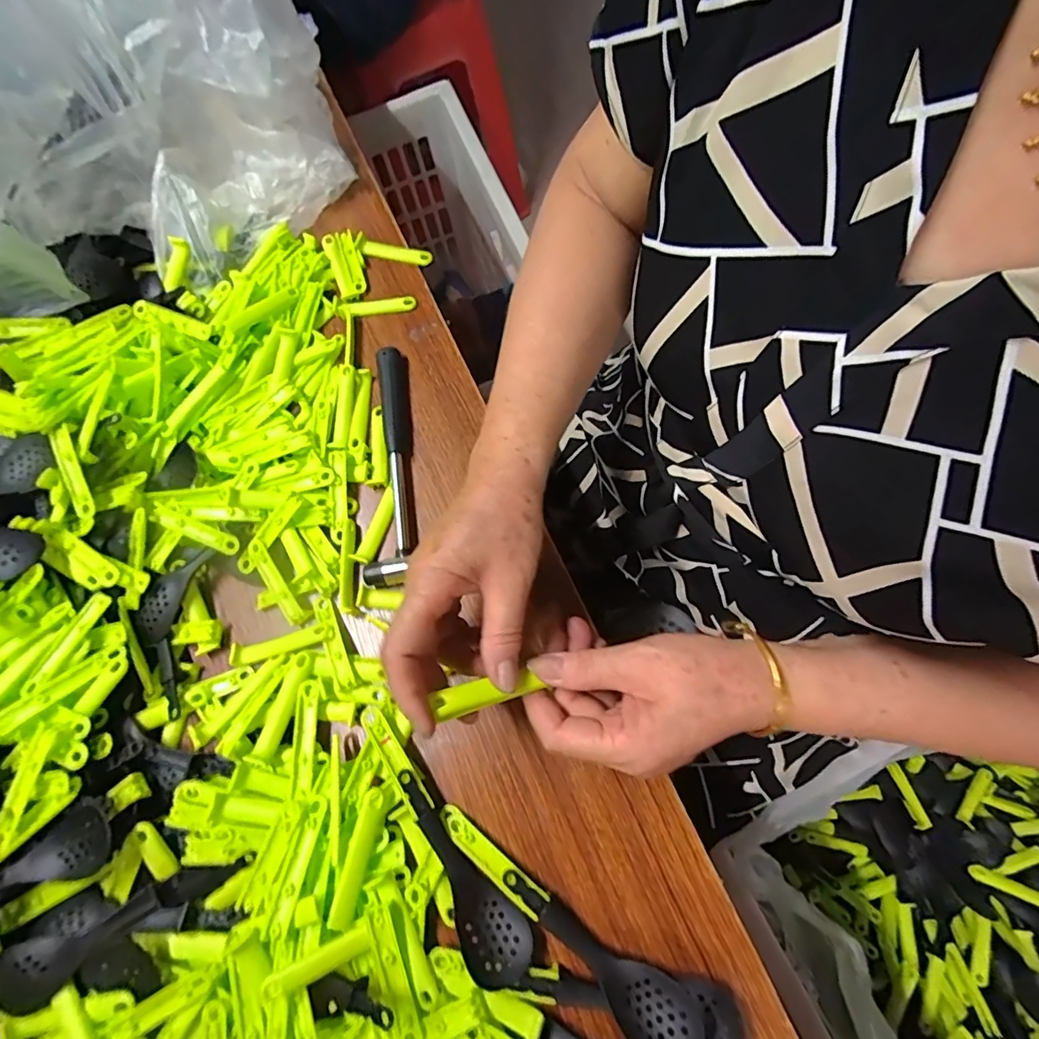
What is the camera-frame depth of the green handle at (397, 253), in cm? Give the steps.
Opposite edges: (361, 247), (433, 261)
True size across the view ≈ 7.0 cm
Apparent size = √((433 − 361)² + (261 − 247)²) = 73 px
Focal length ≈ 510 px
Distance from the camera = focal length × true size / apparent size = 510 × 7.0 / 73 = 48.9 cm
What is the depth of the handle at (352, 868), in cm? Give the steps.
Opposite edges: (380, 789), (335, 932)
True size across the view ≈ 9.4 cm
Apparent size = √((380 − 335)² + (932 − 789)²) = 150 px
Distance from the camera = focal length × true size / apparent size = 510 × 9.4 / 150 = 32.0 cm
